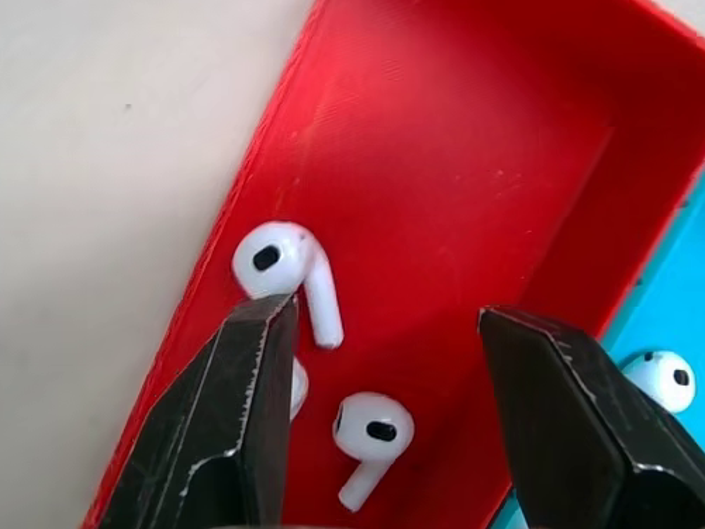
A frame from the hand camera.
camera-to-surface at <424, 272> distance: 125mm.
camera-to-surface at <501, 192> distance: 126mm.
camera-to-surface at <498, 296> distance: 129mm.
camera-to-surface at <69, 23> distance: 106mm.
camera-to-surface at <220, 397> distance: 67mm.
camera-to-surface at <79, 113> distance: 109mm.
